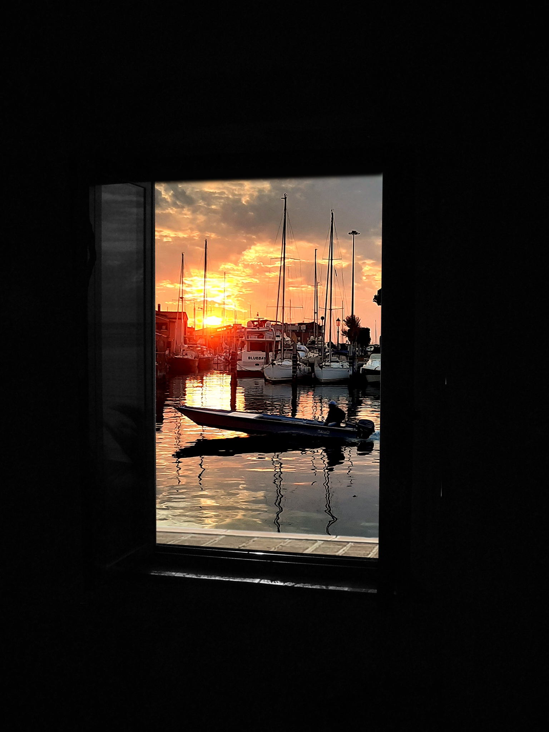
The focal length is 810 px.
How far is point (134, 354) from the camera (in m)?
2.501
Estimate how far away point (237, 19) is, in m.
2.414
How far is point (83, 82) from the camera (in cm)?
244.4
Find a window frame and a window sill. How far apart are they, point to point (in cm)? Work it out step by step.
Window frame: at (392, 393), depth ≈ 241.9 cm
Window sill: at (250, 569), depth ≈ 245.3 cm
Gap in the image plane ≈ 68.6 cm
Depth gap = 245.3 - 241.9 = 3.4 cm
Distance = √(gap in the image plane² + depth gap²) = √(68.6² + 3.4²) = 68.7 cm
